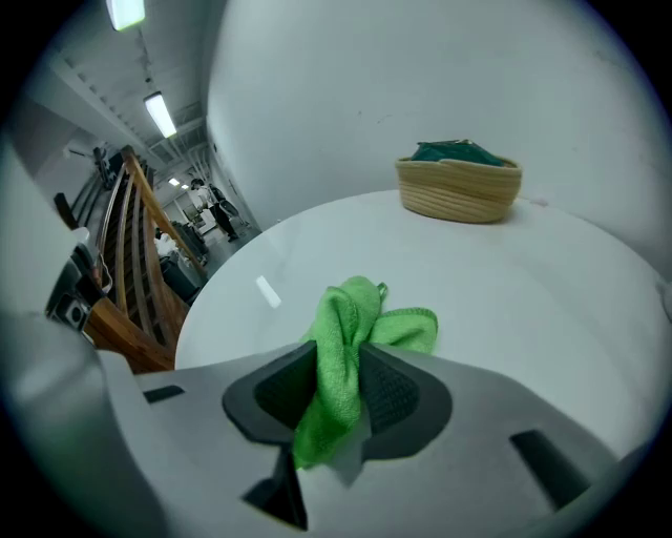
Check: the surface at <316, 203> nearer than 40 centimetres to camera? No.
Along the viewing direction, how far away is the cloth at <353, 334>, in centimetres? 10.8 centimetres.
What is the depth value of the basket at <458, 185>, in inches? 6.7 inches.
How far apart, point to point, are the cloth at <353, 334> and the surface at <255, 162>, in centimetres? 153.8 centimetres.
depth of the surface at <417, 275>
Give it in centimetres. 15.9 centimetres.
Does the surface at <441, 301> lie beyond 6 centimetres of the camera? Yes.
